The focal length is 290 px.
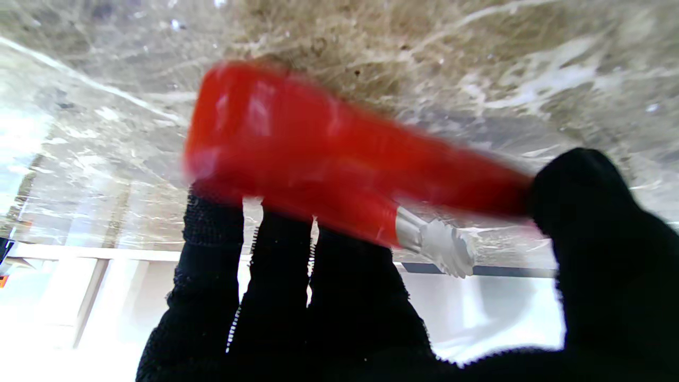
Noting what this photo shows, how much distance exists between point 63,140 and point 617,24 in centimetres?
20.7

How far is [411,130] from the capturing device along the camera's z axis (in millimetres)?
112

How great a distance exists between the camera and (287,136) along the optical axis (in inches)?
3.14

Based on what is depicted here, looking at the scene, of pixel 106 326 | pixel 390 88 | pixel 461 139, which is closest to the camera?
pixel 390 88

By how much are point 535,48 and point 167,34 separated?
0.322 ft

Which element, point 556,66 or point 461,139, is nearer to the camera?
point 556,66

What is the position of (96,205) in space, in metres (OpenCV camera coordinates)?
(-0.187, 0.012, 0.231)

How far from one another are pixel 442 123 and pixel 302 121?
57 mm

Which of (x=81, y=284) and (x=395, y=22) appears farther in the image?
(x=81, y=284)

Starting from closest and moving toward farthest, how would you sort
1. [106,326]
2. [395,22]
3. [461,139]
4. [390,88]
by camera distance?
[395,22] < [390,88] < [461,139] < [106,326]

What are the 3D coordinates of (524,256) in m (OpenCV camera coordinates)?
(0.216, 0.074, 0.319)

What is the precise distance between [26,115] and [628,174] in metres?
0.265

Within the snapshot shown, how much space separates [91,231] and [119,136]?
10.97 inches

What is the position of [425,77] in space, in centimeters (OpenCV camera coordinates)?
(2.9, -3.4, 8.7)

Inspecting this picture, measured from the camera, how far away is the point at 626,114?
0.309ft

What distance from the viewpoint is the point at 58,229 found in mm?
336

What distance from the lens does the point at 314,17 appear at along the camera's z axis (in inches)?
2.82

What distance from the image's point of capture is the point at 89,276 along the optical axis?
49.1 centimetres

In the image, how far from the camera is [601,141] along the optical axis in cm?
10.9

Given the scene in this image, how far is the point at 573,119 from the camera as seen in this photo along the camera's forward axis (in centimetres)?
9.9

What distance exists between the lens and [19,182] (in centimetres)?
19.2

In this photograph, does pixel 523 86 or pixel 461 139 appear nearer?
pixel 523 86

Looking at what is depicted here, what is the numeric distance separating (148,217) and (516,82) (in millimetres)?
281
